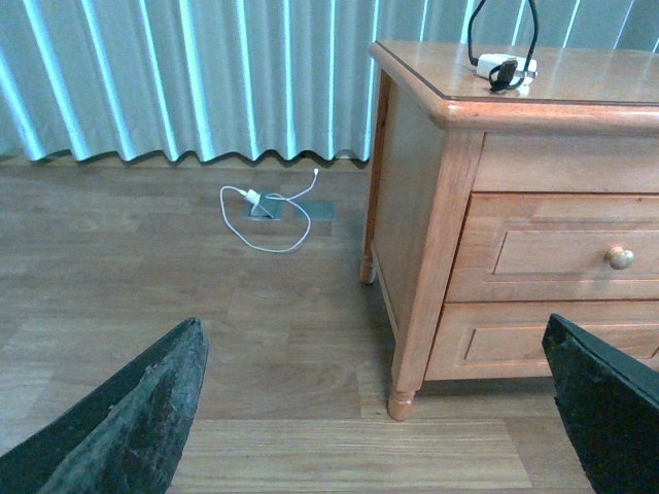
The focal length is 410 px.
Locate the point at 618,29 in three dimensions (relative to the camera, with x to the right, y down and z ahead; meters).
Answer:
(0.897, -0.694, 1.264)

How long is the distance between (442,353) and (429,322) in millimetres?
67

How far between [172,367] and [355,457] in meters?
0.603

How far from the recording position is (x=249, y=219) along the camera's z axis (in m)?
1.186

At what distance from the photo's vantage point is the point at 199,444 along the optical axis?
621mm

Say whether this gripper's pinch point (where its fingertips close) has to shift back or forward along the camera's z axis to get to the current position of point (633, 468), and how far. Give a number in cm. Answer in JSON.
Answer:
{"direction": "back", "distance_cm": 2.9}

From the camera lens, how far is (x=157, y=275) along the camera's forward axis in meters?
0.967

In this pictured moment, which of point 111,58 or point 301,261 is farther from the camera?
point 111,58

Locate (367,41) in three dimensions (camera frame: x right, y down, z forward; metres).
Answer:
(0.121, -0.674, 1.303)

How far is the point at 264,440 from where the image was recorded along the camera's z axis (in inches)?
24.77

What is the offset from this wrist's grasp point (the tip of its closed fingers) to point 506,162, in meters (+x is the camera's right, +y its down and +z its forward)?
(0.163, -0.110, 0.296)

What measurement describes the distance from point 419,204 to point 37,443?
44.7 centimetres

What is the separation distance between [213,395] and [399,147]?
0.506 m

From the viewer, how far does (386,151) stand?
2.294 feet

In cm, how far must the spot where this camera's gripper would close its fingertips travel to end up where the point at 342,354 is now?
70.2

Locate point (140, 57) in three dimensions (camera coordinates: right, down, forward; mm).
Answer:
(-589, -612, 1272)

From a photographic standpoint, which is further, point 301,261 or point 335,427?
point 301,261

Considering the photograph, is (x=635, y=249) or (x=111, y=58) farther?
(x=111, y=58)

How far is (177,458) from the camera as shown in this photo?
90 millimetres

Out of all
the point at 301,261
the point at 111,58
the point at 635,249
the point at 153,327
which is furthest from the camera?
the point at 111,58

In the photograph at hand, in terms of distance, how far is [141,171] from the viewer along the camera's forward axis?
1.455 m

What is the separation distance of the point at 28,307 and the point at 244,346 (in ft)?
1.587

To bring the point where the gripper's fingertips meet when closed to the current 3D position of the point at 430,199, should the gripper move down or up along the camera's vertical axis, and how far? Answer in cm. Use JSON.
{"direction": "up", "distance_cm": 7.7}

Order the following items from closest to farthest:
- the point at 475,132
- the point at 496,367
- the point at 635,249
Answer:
the point at 475,132 → the point at 635,249 → the point at 496,367

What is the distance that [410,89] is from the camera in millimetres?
431

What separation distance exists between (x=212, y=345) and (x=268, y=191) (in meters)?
0.671

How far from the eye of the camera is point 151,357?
8.0 centimetres
